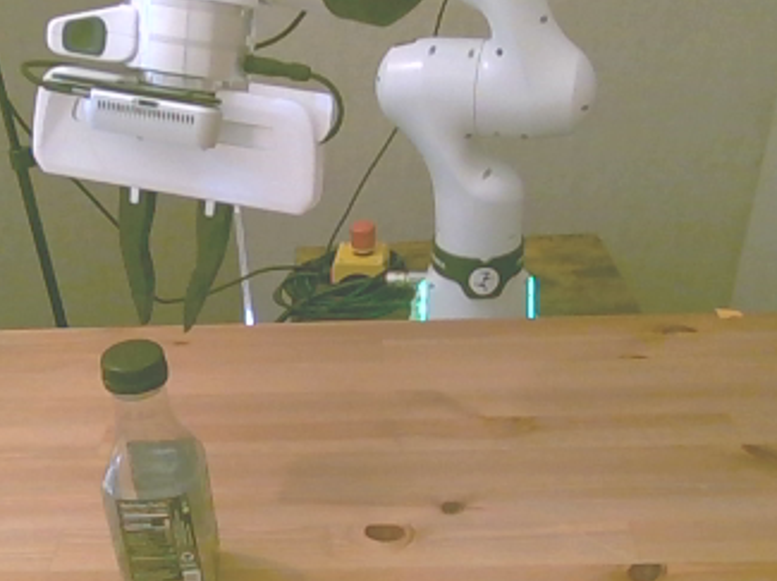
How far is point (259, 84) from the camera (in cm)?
61.3
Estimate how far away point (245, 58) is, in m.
0.604
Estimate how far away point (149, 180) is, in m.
0.634
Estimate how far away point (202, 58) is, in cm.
58.2
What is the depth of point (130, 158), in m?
0.630
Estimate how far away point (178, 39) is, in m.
0.574
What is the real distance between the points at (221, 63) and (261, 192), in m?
0.084
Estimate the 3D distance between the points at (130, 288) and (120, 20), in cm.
18.0
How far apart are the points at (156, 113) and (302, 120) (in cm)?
9.9
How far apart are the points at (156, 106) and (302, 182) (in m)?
0.109
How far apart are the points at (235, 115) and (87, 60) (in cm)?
10.1
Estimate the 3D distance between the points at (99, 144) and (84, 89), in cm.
3.6
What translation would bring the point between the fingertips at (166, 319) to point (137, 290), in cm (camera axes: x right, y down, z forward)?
-1.8, -1.9, -1.5
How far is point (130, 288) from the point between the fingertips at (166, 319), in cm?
3.5
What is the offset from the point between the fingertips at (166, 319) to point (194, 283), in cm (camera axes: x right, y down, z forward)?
2.5, -2.3, -2.5
